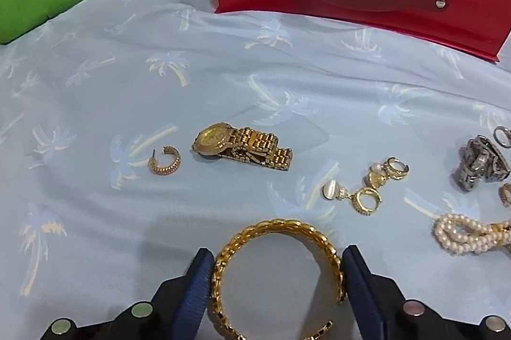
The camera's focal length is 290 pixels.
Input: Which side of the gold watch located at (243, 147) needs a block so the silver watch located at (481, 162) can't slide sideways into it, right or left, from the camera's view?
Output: Right.
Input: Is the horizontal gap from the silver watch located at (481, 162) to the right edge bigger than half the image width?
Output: No.
